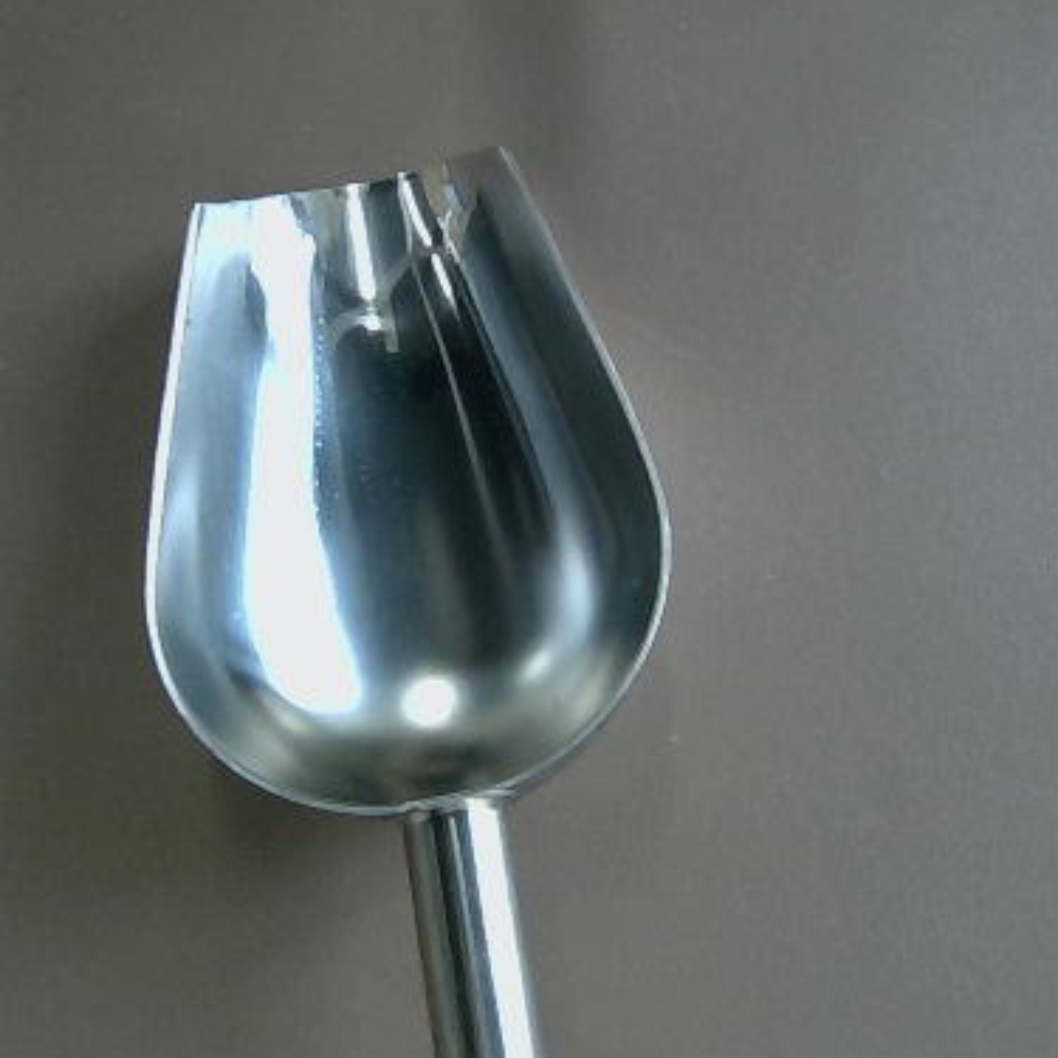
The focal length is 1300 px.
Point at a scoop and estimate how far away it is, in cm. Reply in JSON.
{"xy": [407, 543], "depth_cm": 25.7}
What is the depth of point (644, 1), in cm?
30.3
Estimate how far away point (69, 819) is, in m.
0.275
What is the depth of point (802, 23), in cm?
29.9
